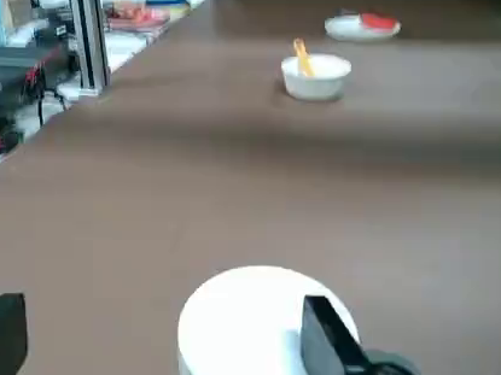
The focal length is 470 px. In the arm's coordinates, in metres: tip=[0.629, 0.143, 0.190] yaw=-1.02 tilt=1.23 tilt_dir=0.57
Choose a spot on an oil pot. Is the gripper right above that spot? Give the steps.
Oil pot: pixel (256, 349)
Going straight down, the gripper lands at: (169, 321)
Gap right in the image: about 0.029 m
Gap up in the image: about -0.013 m
Image right, in the arm's axes = (cos(yaw), sin(yaw)) = (cos(-1.02), sin(-1.02)) = (0.523, -0.852)
Image up, in the arm's axes = (-sin(yaw), cos(yaw)) = (0.852, 0.523)
Move = gap right * image right + gap up * image up = 0.029 * (0.523, -0.852) + (-0.013) * (0.852, 0.523) = (0.004, -0.032) m
New position = tip + move = (0.629, 0.143) + (0.004, -0.032) = (0.633, 0.111) m
Length of the move = sqrt(0.004^2 + (-0.032)^2) = 0.032 m
Lined up (within 0.02 m)? 0.032 >= 0.02, so no
